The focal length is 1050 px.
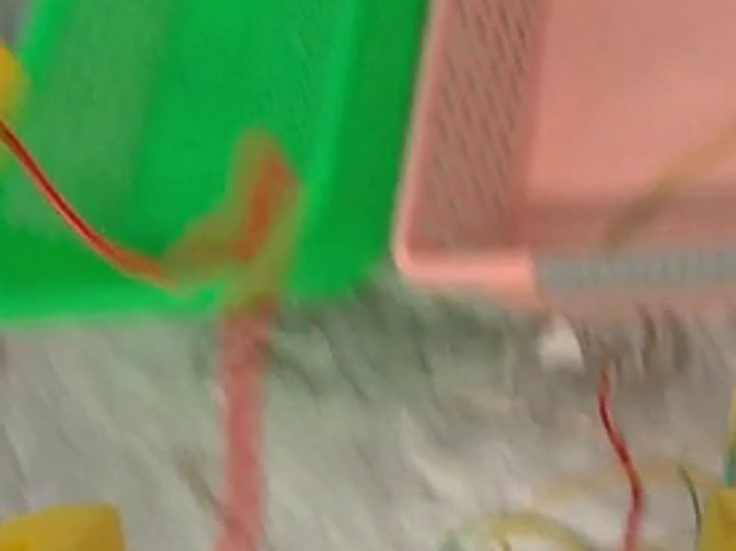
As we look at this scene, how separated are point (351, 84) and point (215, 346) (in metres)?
0.191

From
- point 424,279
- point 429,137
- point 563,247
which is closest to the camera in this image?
point 424,279

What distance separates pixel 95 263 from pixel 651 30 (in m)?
0.348

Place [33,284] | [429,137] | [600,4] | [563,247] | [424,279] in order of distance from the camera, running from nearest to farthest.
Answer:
[424,279] → [429,137] → [563,247] → [600,4] → [33,284]

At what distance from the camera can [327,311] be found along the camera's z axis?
21.32 inches

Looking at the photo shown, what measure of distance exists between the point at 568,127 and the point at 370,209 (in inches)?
3.98

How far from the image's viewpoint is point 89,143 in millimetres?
639

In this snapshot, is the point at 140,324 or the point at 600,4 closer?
the point at 600,4

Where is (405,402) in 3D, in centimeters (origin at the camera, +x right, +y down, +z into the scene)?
(1.8, 5.8, 49.3)

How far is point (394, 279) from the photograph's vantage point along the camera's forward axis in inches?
20.51

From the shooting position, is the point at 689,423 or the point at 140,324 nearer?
the point at 689,423

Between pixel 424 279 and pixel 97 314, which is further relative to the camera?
pixel 97 314

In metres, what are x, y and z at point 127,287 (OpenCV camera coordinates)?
(-0.109, 0.005, 0.483)

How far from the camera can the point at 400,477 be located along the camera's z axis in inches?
18.93

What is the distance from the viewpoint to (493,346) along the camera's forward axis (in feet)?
1.555

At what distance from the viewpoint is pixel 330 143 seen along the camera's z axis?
439 millimetres

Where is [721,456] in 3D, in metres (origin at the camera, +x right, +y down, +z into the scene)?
(0.133, 0.067, 0.397)

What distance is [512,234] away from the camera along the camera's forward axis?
47.7cm

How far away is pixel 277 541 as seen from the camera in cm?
51.1

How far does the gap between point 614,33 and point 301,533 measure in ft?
0.910

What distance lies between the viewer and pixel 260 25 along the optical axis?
647 millimetres

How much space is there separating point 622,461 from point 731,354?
6.0 centimetres

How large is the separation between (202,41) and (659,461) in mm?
414
